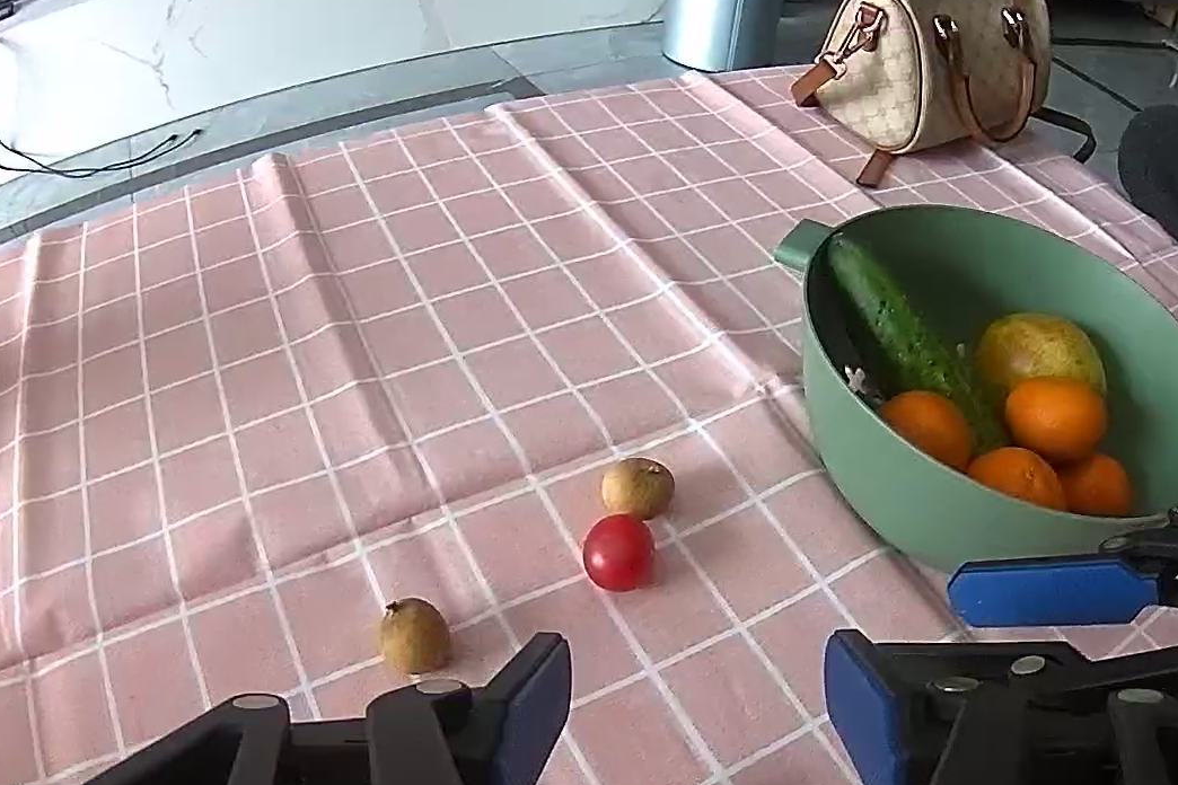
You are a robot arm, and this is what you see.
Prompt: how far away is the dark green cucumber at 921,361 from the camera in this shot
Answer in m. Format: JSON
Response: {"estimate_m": 0.327}

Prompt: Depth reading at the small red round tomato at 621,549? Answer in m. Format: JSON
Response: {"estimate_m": 0.299}

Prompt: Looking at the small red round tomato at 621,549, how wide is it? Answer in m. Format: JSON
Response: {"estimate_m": 0.025}

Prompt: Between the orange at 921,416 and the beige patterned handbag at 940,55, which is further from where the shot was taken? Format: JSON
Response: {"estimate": "beige patterned handbag"}

